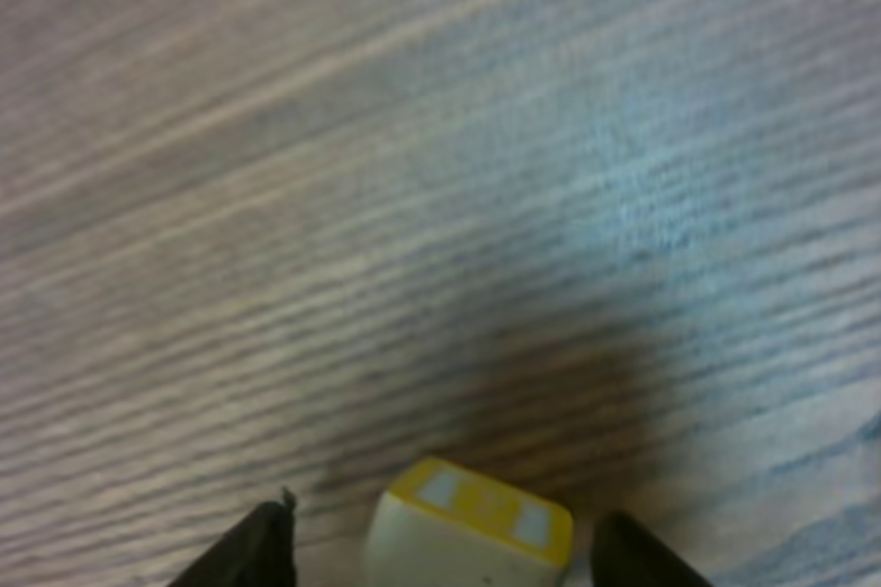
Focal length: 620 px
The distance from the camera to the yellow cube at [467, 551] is 9 centimetres.
